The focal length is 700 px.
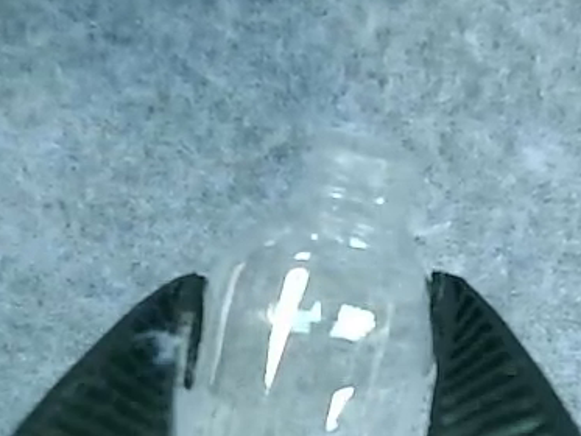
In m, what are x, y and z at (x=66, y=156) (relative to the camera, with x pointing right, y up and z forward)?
(-0.051, 0.014, 0.163)

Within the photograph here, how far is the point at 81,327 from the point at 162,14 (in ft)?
0.269

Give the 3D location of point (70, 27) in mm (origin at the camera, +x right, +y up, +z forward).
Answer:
(-46, 40, 150)

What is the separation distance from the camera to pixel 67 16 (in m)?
0.149

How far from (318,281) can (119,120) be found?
5.7 centimetres

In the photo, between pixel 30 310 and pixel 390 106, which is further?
pixel 30 310

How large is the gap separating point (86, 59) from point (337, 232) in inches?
2.60

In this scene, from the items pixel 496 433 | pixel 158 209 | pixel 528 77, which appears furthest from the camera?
pixel 158 209

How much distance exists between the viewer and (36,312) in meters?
0.181

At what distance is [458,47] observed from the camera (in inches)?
5.72

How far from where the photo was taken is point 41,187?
0.546ft

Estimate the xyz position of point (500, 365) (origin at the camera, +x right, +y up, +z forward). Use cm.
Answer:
(3.0, -2.1, 10.1)

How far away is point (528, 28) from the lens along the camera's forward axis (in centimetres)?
14.2

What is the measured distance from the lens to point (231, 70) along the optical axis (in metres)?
0.151

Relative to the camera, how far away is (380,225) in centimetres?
15.6

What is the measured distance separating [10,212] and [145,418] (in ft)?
0.305

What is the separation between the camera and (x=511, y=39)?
0.144 meters

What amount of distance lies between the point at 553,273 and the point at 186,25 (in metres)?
0.102

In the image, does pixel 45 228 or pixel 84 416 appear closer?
pixel 84 416

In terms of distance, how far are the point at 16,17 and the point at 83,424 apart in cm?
9.6

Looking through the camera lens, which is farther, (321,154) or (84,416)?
(321,154)

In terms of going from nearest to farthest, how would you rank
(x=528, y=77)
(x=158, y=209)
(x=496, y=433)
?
(x=496, y=433)
(x=528, y=77)
(x=158, y=209)

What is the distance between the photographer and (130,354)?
0.335 ft
